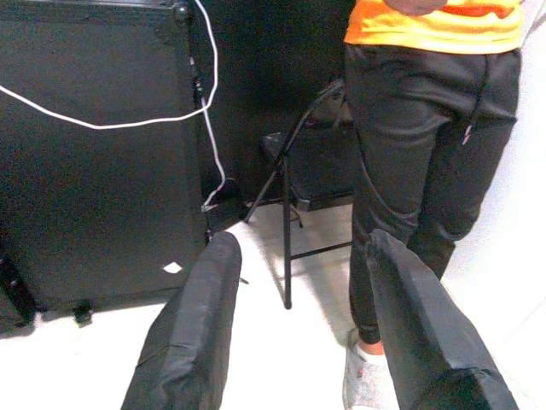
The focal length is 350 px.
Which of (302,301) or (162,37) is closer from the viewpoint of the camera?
(162,37)

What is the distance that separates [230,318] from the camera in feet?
0.274

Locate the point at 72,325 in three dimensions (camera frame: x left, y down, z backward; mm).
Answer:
(552, 333, -942)

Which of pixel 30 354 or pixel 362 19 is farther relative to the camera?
pixel 30 354

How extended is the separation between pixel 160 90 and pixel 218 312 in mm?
637

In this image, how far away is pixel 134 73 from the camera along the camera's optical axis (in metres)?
0.600

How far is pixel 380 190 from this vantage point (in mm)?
664

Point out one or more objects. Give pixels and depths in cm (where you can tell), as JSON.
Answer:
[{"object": "black folding chair", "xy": [299, 172], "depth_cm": 97.6}, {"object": "tall black case", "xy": [94, 154]}]

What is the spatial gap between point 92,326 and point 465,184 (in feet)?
3.252

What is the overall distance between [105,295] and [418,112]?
2.861 ft

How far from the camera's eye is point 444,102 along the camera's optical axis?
0.577 m

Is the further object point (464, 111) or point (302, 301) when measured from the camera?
point (302, 301)

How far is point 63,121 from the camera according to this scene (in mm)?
613

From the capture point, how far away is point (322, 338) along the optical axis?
3.263ft

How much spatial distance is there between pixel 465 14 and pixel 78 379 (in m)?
1.105

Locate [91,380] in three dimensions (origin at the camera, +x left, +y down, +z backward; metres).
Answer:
(0.450, 0.432, -0.846)

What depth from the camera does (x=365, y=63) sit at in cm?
59.6

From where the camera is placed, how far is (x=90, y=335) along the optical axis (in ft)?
3.049
